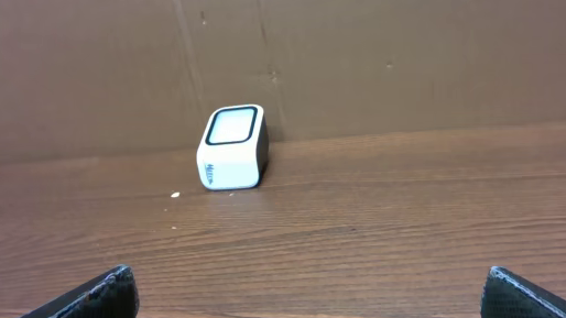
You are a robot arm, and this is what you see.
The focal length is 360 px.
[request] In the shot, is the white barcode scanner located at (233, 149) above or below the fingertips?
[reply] The white barcode scanner located at (233, 149) appears above the fingertips in the shot.
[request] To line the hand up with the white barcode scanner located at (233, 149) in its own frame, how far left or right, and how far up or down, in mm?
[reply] It's 105 millimetres left and 130 millimetres down in the gripper's frame.
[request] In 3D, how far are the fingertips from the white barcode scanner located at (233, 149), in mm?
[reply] I estimate 422 millimetres.
